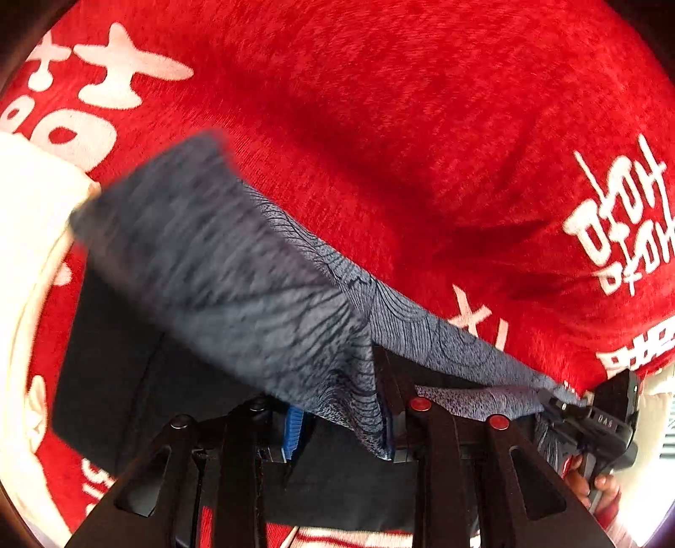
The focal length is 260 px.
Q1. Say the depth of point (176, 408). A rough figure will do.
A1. About 11 centimeters.

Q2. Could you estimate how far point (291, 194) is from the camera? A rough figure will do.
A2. About 17 centimeters.

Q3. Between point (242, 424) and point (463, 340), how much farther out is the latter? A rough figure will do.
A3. About 15 centimeters.

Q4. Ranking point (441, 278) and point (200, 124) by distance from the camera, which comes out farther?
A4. Point (441, 278).

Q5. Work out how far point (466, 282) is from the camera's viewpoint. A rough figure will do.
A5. About 23 centimeters.

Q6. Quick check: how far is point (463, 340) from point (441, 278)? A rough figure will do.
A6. About 6 centimeters.

